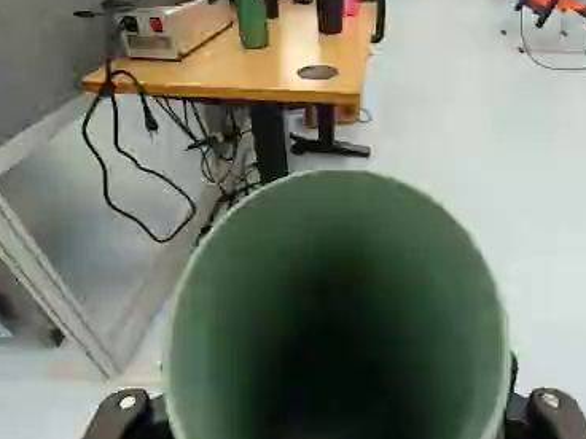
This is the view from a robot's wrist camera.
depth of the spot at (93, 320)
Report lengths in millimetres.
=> 1107mm
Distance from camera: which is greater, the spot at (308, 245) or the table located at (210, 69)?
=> the table located at (210, 69)
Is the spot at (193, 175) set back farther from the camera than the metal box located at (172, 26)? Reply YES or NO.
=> YES
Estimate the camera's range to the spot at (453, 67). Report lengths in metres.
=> 2.871m
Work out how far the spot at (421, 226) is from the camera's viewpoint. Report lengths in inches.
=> 4.1in
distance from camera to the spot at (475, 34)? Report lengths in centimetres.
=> 352.3cm
